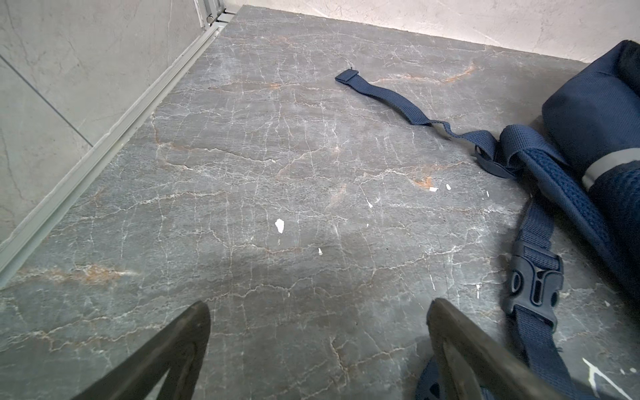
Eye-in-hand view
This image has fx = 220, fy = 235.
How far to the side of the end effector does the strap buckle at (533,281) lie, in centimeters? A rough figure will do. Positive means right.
13
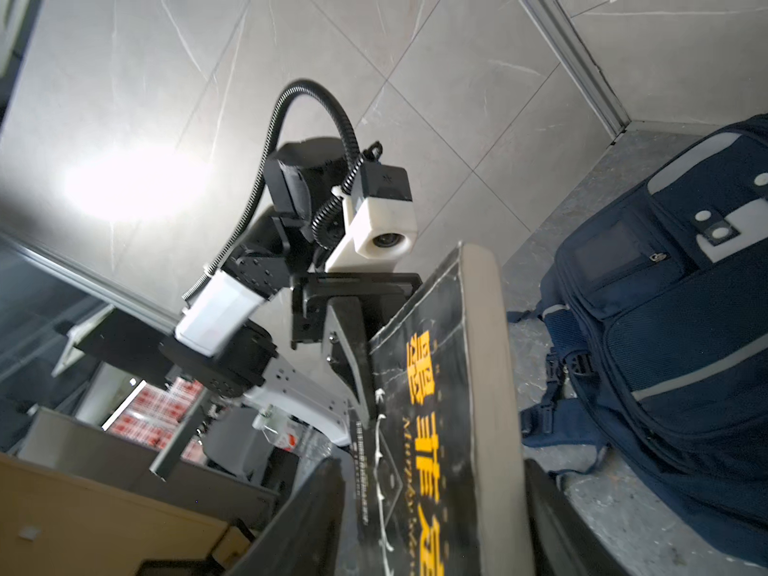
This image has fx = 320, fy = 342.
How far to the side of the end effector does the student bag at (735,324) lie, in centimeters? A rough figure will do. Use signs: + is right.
27
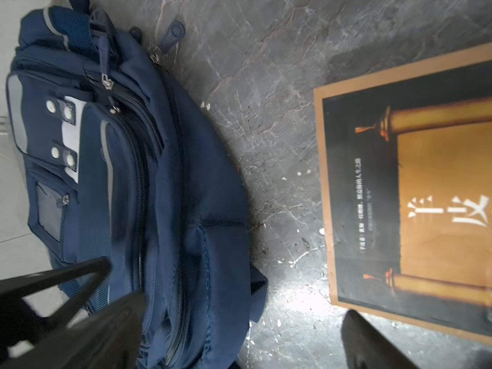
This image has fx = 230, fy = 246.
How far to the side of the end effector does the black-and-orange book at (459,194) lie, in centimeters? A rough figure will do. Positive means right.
12
